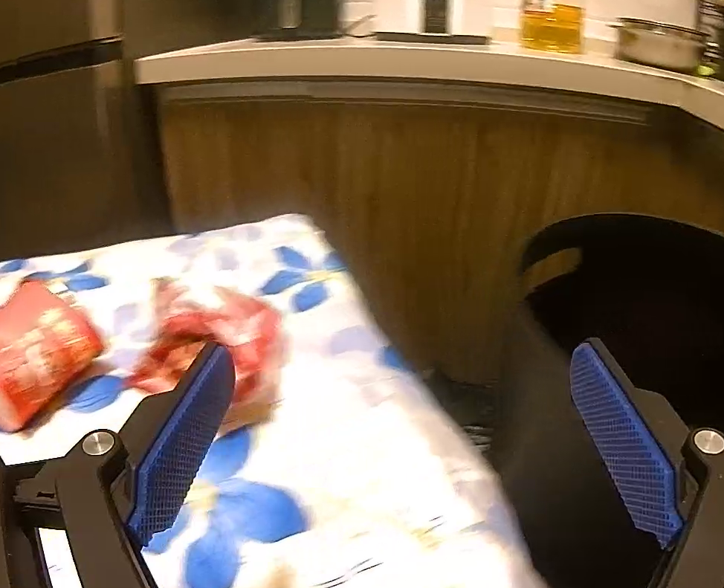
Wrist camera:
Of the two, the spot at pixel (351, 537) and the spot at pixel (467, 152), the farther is the spot at pixel (467, 152).
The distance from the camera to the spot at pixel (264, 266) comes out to 40.1 cm.
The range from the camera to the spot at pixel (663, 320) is 31.9 cm.
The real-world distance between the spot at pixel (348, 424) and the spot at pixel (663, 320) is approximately 26.5 cm.
